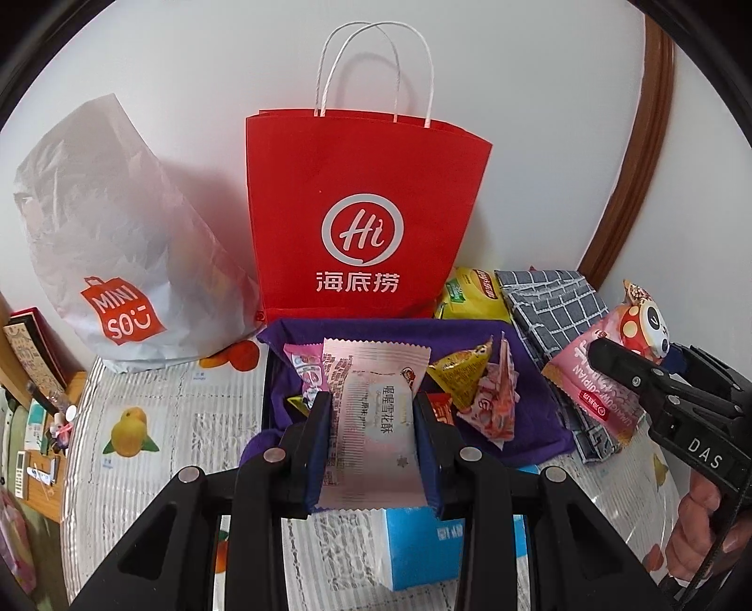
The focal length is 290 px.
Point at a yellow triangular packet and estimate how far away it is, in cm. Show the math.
Location: (462, 377)
Edges: (443, 391), (491, 350)
Size in the image = √((491 - 443)² + (391 - 350)²) = 63 px
True size ≈ 7.2 cm
Depth = focal length · true size / size in the image = 290 · 7.2 / 63 = 33.1 cm
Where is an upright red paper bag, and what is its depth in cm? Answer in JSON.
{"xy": [361, 212], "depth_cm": 26.4}
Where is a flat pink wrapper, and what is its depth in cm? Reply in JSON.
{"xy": [376, 408], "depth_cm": 10.9}
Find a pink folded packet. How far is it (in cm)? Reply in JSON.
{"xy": [494, 404], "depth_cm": 29.1}
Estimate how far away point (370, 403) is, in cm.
11.1
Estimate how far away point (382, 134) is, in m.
0.207
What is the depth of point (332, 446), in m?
0.099
